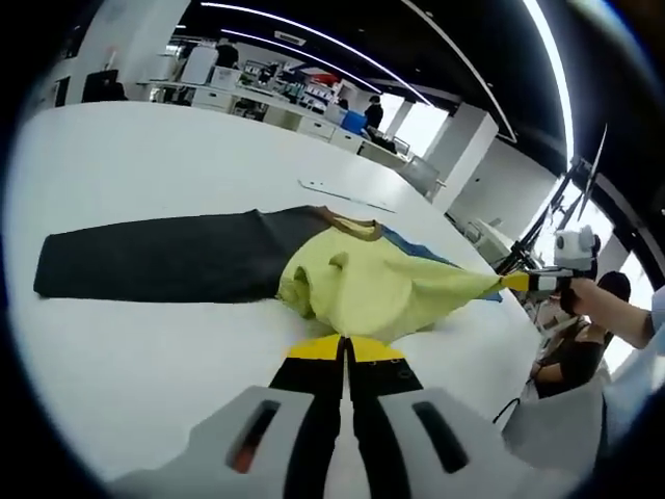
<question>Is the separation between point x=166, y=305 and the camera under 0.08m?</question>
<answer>no</answer>
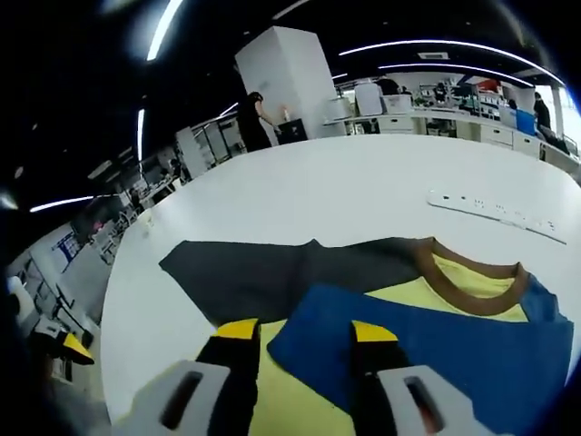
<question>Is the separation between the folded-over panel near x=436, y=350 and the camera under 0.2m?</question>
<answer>yes</answer>
